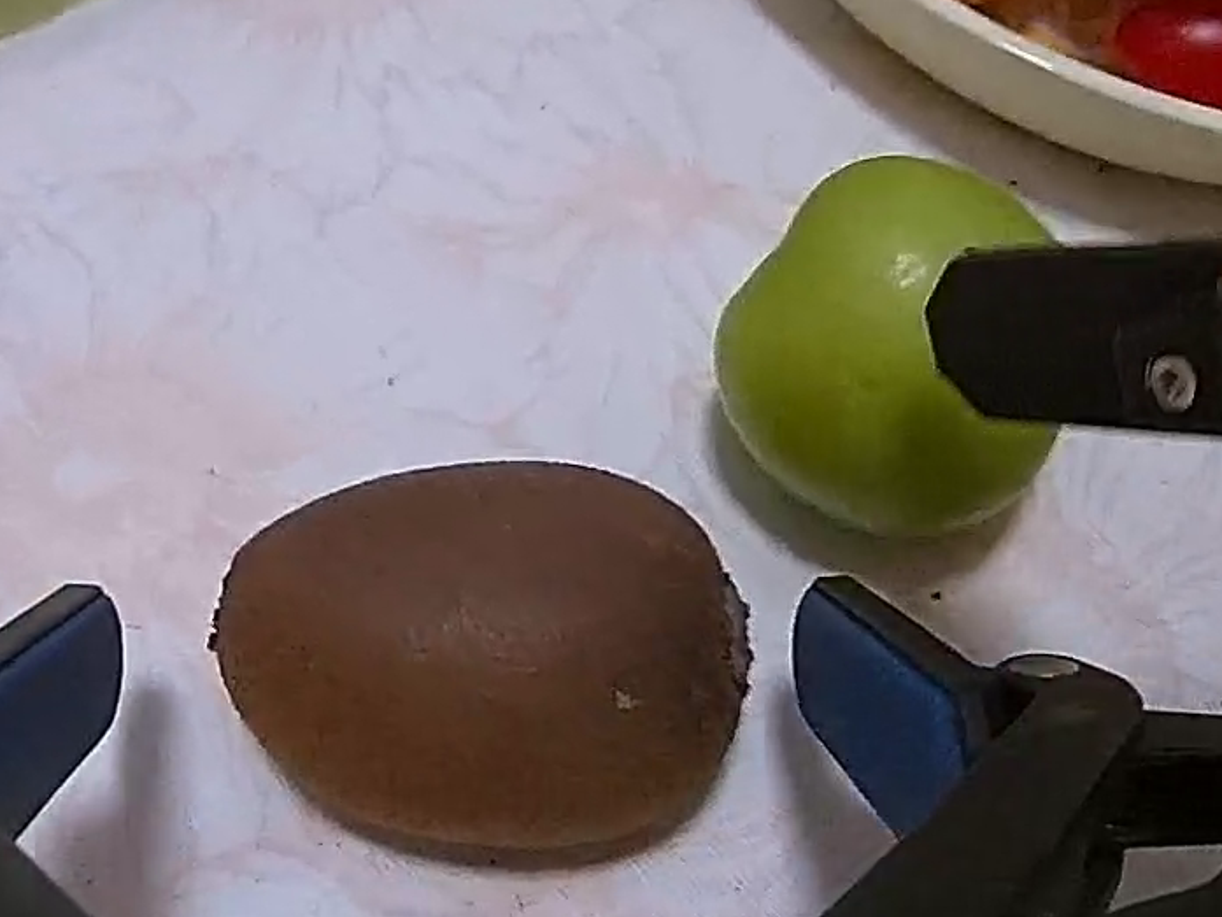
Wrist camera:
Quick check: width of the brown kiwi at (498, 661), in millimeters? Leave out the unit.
64
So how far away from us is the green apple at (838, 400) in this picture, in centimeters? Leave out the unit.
16.3
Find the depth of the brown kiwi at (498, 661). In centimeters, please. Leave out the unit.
14.3
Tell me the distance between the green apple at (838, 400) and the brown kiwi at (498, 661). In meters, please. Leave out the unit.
0.056
